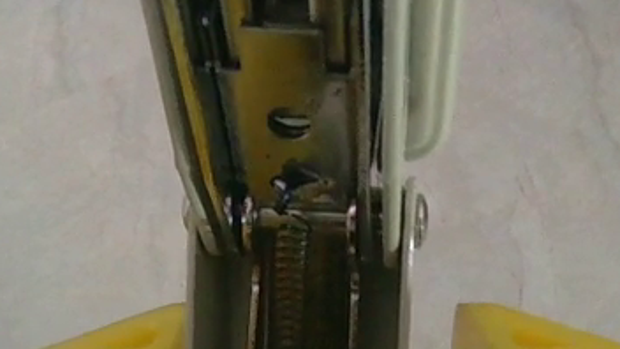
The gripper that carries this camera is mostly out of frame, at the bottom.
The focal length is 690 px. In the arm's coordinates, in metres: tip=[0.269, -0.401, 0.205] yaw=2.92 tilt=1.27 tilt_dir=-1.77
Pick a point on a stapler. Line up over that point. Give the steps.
Stapler: at (286, 7)
Going straight down, the gripper lands at: (332, 341)
Error right in the picture ≈ -0.001 m
Error up in the picture ≈ 0.012 m
Picture right, in the arm's axes = (cos(yaw), sin(yaw)) = (cos(2.92), sin(2.92)) = (-0.976, 0.220)
Picture up, in the arm's axes = (-sin(yaw), cos(yaw)) = (-0.220, -0.976)
Move = error right × picture right + error up × picture up = -0.001 × (-0.976, 0.220) + 0.012 × (-0.220, -0.976) = (-0.002, -0.012) m
New position = tip + move = (0.269, -0.401) + (-0.002, -0.012) = (0.267, -0.413) m
Length of the move = √((-0.002)² + (-0.012)²) = 0.012 m
Lined up before the move (within 0.02 m)? 0.012 < 0.02, so yes
